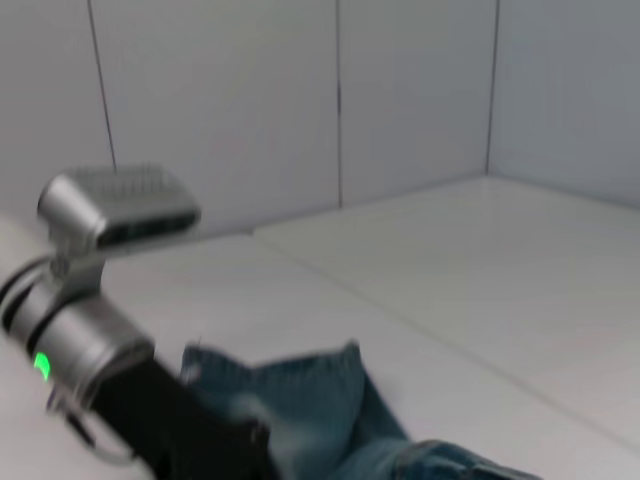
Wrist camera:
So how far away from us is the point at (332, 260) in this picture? 35.1in
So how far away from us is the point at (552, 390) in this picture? 22.5in
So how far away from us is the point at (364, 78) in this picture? 42.4in
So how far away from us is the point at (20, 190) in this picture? 32.4in
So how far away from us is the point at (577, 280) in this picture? 31.8in
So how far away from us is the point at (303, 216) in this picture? 42.9in
